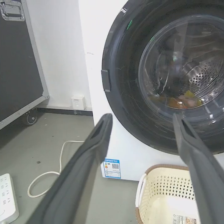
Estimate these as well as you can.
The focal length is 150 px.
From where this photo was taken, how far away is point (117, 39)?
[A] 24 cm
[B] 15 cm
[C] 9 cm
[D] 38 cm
D
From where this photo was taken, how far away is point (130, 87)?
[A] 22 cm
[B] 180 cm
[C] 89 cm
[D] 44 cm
D
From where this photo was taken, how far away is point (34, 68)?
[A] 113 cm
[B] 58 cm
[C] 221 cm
A
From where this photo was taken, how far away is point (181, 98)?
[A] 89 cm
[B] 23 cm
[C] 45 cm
C
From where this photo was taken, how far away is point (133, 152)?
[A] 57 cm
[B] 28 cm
A
